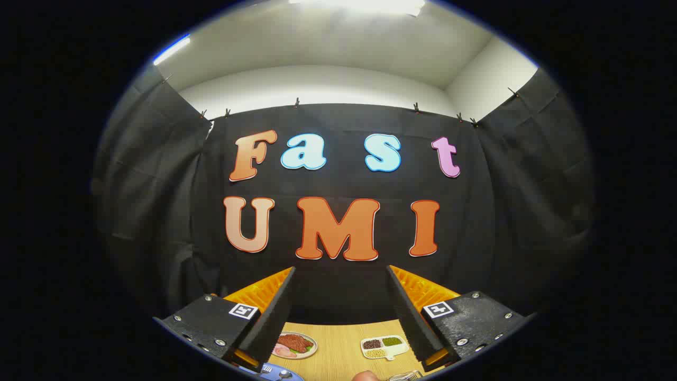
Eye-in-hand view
Question: depth from camera for the spot at pixel (485, 246)
Answer in a sentence.
Answer: Measured from the camera, the spot at pixel (485, 246) is 70.0 centimeters away.

Question: Can you see whether the spot at pixel (446, 306) or the spot at pixel (266, 84) is farther from the camera? Answer in a sentence.
Answer: Seen from the camera, of the spot at pixel (446, 306) and the spot at pixel (266, 84) the further one is the spot at pixel (266, 84).

Question: Is the spot at pixel (389, 94) or is the spot at pixel (428, 253) the farther one from the camera? Answer in a sentence.
Answer: Of the spot at pixel (389, 94) and the spot at pixel (428, 253), the camera is farther from the spot at pixel (389, 94).

Question: how far away is the spot at pixel (418, 121) from the camera in this shot
Answer in a sentence.
Answer: The spot at pixel (418, 121) is at a depth of 84.9 centimeters.

